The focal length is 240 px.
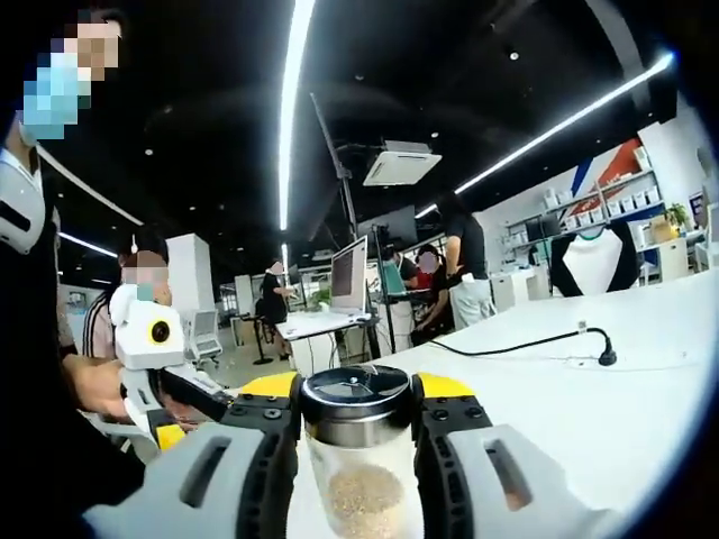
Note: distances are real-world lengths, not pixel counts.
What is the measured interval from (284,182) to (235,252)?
3.45 m

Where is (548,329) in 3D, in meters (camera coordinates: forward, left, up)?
(0.448, -0.498, -0.157)

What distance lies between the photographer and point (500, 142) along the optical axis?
2999 millimetres

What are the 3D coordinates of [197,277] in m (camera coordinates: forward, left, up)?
(3.742, 2.992, -0.170)

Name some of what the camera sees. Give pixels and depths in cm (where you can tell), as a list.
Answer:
- powder (362, 494)
- lid (360, 396): 8.4 cm

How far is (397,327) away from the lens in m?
2.07

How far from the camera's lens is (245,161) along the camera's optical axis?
278.7cm

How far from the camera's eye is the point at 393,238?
204.8cm

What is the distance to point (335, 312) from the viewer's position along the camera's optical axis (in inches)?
35.55

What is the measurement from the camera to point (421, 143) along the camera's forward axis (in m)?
2.93

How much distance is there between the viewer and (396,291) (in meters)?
1.91

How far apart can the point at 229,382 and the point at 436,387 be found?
3256 millimetres

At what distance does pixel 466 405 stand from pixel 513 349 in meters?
0.42

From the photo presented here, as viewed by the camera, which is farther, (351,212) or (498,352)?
(351,212)

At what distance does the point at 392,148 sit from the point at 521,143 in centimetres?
250.2

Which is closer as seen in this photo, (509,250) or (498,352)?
(498,352)

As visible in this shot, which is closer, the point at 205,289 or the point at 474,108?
the point at 474,108

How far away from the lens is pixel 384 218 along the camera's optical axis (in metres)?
2.12
